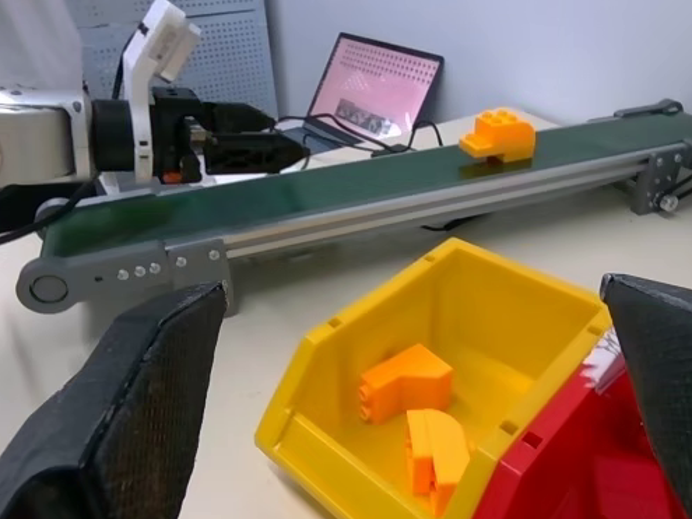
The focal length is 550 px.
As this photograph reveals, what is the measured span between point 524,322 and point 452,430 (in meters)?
0.090

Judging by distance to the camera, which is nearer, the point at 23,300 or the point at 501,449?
the point at 501,449

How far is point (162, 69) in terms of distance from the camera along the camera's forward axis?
36.9 centimetres

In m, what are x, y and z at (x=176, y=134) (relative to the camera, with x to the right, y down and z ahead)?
(-0.119, -0.088, 0.389)

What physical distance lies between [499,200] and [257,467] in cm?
30.3

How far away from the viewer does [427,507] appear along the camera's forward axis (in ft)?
0.944

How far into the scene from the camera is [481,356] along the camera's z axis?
371 millimetres

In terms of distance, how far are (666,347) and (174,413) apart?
72 millimetres

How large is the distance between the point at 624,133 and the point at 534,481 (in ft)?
1.496

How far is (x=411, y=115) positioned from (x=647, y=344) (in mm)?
989

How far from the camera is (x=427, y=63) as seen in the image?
40.12 inches

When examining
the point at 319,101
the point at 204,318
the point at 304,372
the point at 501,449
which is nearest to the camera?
the point at 204,318

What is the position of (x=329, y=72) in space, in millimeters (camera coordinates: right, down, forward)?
(-38, -430, 1254)

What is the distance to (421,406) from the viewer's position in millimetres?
336

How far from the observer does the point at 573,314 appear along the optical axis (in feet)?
1.032

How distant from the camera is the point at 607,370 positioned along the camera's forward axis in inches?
10.45

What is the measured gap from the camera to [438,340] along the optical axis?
379 mm

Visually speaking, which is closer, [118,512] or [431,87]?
[118,512]

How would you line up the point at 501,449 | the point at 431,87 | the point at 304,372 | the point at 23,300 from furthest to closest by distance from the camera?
the point at 431,87, the point at 23,300, the point at 304,372, the point at 501,449

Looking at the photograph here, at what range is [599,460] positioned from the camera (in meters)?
0.272

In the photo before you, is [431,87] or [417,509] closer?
[417,509]

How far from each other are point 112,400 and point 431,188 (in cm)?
41.8

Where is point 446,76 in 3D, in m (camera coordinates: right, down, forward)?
(0.189, -0.343, 1.017)
